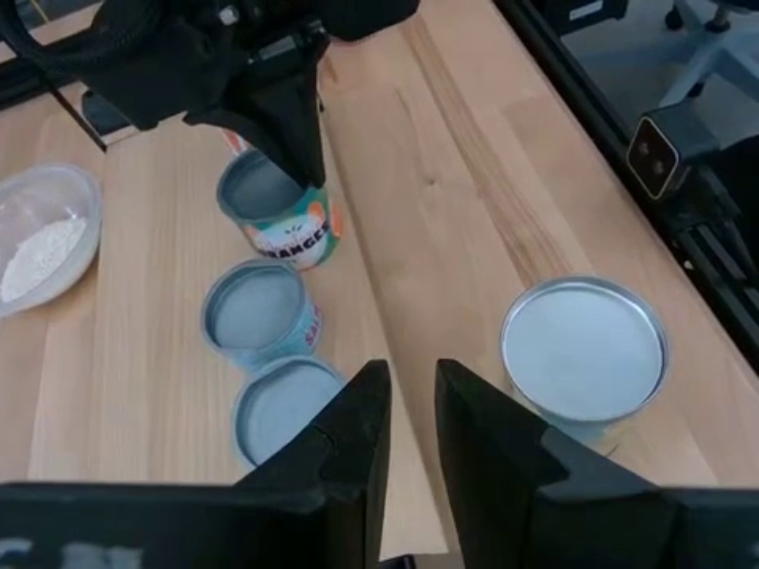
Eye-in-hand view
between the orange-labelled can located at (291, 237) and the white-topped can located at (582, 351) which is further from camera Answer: orange-labelled can
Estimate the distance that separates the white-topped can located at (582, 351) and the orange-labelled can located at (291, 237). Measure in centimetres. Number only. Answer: 17.5
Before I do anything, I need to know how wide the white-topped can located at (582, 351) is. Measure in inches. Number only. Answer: 2.7
